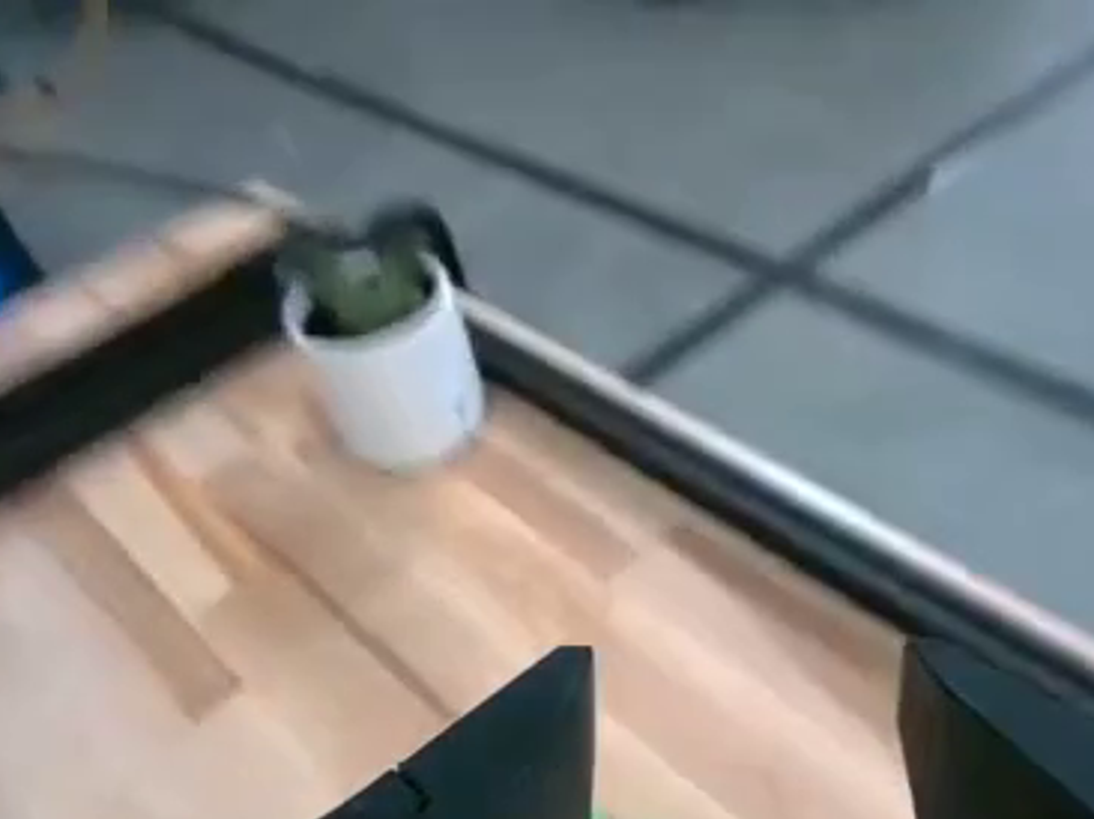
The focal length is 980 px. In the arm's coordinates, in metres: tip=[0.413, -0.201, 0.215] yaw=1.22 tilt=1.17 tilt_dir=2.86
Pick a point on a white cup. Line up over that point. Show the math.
White cup: pixel (393, 354)
Spot straight below the gripper: below the image
Gap right in the image ≈ -0.159 m
Gap up in the image ≈ 0.298 m
Image right, in the arm's axes = (cos(yaw), sin(yaw)) = (cos(1.22), sin(1.22)) = (0.344, 0.939)
Image up, in the arm's axes = (-sin(yaw), cos(yaw)) = (-0.939, 0.344)
Move = gap right × image right + gap up × image up = -0.159 × (0.344, 0.939) + 0.298 × (-0.939, 0.344) = (-0.335, -0.047) m
Goal = tip + move = (0.413, -0.201) + (-0.335, -0.047) = (0.078, -0.248) m
Length of the move = √((-0.335)² + (-0.047)²) = 0.338 m
Already lined up (within 0.02 m)? 0.338 ≥ 0.02, so no
